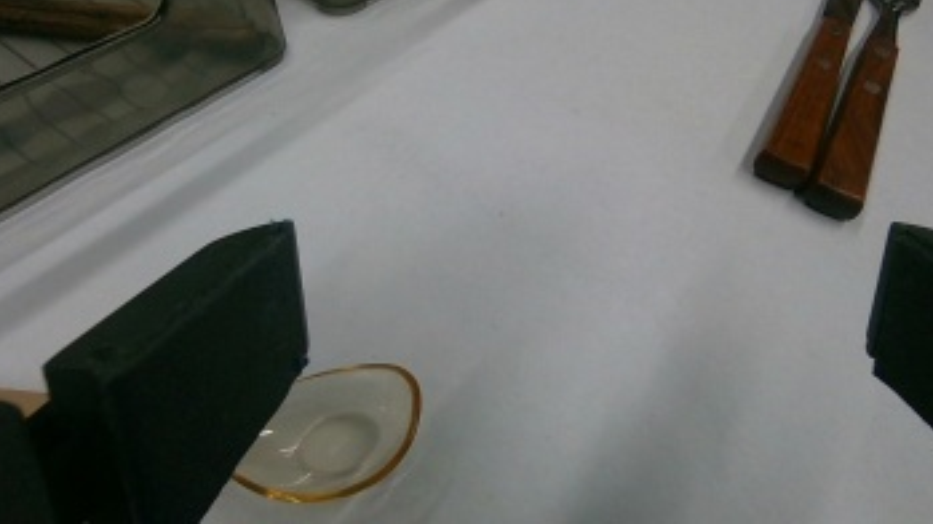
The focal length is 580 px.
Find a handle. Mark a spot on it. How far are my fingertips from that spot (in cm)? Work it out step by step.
Where the fingertips would meet: at (584, 242), depth ≈ 11.4 cm
Handle: at (787, 156), depth ≈ 17.6 cm
Ahead = object depth − fingertip depth = 17.6 − 11.4 = 6.2 cm
Right of the fingertips ≈ 6.7 cm
Down from the fingertips ≈ -2.2 cm
Total distance = √(ahead² + right² + down²) = √(6.2² + 6.7² + (-2.2)²) = 9.4 cm
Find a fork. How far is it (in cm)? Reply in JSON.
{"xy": [835, 191], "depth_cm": 16.9}
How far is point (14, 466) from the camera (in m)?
0.046
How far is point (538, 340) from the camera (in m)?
0.143
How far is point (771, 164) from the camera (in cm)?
17.8
